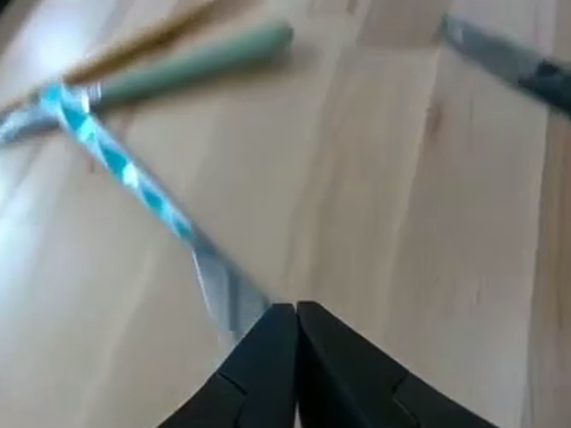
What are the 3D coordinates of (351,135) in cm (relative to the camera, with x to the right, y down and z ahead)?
(2.7, -3.2, 23.4)

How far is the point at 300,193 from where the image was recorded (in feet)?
0.730

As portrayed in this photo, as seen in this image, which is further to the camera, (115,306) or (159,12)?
(159,12)

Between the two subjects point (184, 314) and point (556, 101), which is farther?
point (556, 101)

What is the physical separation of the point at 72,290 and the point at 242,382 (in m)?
0.169

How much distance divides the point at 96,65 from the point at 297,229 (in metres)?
0.159

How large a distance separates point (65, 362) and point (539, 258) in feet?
0.563

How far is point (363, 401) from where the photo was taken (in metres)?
0.066

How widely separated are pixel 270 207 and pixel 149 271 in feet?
0.179

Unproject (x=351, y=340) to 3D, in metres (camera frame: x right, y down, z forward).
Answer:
(0.010, 0.020, 0.086)

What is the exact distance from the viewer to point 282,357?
0.078 metres

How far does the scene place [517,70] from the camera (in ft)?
0.772

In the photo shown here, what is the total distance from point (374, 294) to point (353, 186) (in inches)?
1.85

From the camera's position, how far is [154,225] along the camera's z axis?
0.747 feet

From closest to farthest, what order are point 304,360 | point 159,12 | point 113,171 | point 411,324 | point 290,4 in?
point 304,360 → point 411,324 → point 113,171 → point 290,4 → point 159,12

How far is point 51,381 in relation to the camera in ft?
0.645

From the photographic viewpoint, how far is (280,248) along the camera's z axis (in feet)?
0.688

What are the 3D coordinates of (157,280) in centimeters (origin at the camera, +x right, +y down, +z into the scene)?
(-5.0, 2.6, 21.2)

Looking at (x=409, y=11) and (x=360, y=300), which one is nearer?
(x=360, y=300)

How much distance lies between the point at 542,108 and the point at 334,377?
186 millimetres

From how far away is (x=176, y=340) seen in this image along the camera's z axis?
0.196m

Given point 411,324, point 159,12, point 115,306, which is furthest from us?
point 159,12

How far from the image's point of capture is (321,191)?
0.221 metres
